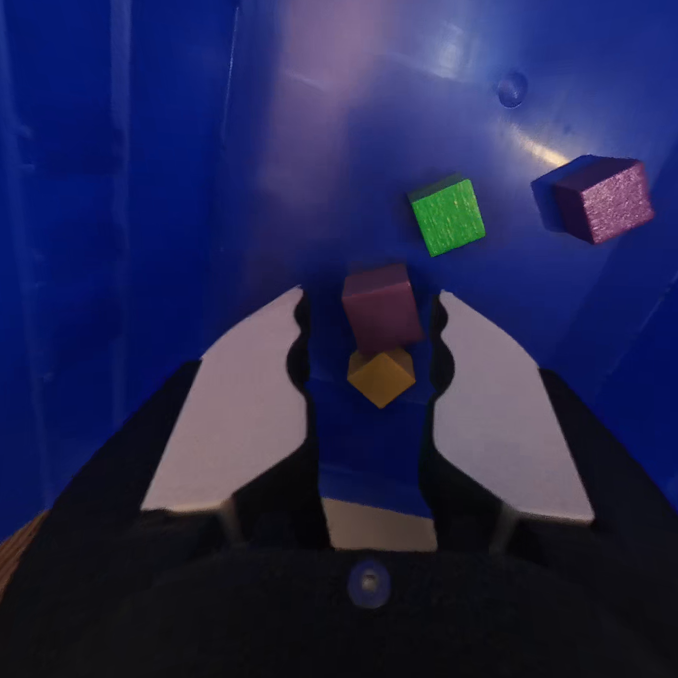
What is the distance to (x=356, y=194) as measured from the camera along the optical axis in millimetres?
138

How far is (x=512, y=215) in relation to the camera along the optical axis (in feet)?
0.445

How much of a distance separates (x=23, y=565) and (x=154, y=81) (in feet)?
0.334

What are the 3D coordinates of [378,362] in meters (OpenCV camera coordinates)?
(0.016, 0.009, 0.148)

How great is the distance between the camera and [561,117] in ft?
0.391

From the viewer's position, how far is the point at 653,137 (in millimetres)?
118

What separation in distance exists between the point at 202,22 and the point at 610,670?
154 mm

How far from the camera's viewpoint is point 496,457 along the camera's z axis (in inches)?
2.73

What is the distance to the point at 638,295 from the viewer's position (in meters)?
0.144

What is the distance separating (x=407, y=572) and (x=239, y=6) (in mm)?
154

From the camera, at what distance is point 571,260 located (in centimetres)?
14.1

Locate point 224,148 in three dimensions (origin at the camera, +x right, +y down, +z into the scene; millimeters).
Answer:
(-39, -68, 136)

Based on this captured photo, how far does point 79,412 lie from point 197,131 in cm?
8.8

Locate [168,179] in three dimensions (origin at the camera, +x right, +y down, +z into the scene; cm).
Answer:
(-4.9, -4.7, 11.3)

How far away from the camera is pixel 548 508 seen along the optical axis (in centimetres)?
6.1

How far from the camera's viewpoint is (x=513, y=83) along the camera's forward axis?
0.382ft
